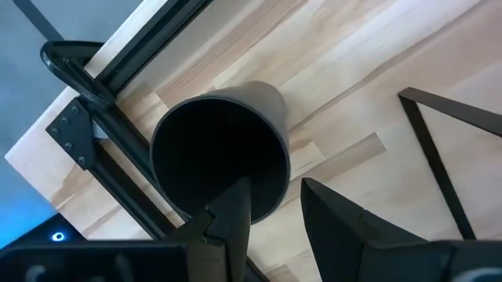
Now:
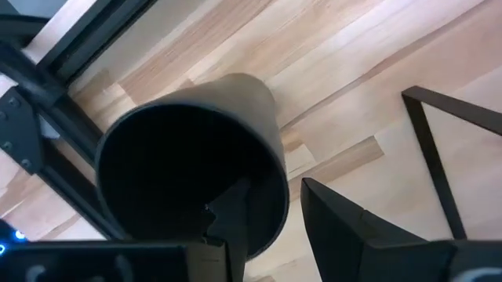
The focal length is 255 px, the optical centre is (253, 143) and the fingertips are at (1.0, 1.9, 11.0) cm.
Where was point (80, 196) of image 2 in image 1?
[123, 189]
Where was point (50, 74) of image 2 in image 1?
[104, 86]
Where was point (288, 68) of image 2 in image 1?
[296, 76]
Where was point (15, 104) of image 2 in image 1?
[76, 111]
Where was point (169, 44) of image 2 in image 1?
[196, 60]
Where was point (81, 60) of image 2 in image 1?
[127, 75]
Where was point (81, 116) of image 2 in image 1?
[125, 121]
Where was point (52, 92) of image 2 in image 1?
[105, 100]
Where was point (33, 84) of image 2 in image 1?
[91, 93]
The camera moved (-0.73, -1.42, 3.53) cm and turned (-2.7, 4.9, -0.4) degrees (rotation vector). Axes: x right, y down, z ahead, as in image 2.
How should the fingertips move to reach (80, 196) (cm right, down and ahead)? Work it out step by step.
Same point in image 1: (123, 189)
Lens distortion: small
With the camera's turn undone = (123, 189) rotated by (2.7, -4.9, 0.4) degrees = (95, 178)
Shift in y = 178 − 196 = -18 px
Pixels from centre = 178 − 143 = 35 px
Depth = (focal length × move down − pixels from centre × move ahead) / shift = (255 × (-1.42) − 35 × 3.53) / (-18) = (-362.1 − 123.55) / (-18) = -485.65 / (-18) = 27.0 cm
Right of the camera ≈ -18.6 cm
Down from the camera ≈ 5.7 cm
Offset = (right, down, depth) − fingertips = (-18.6, 5.7, 27.0) − (1.0, 1.9, 11.0) = (-19.6, 3.8, 16.0) cm
Between the fingers? no
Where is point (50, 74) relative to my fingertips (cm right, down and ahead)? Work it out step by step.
Same point in image 1: (104, 86)
Lens distortion: small
With the camera's turn undone = (104, 86) rotated by (2.7, -4.9, 0.4) degrees = (71, 68)
Shift in x = 71 − 50 = 21 px
Pixels from centre = 71 − 253 = -182 px
Depth = (focal length × move right − pixels from centre × move ahead) / shift = (255 × (-0.73) − (-182) × 3.53) / 21 = (-186.15 − (-642.46)) / 21 = 456.31 / 21 = 21.7 cm
Right of the camera ≈ -17.5 cm
Down from the camera ≈ -6.0 cm
Offset = (right, down, depth) − fingertips = (-17.5, -6.0, 21.7) − (1.0, 1.9, 11.0) = (-18.5, -7.9, 10.7) cm
Between the fingers? no
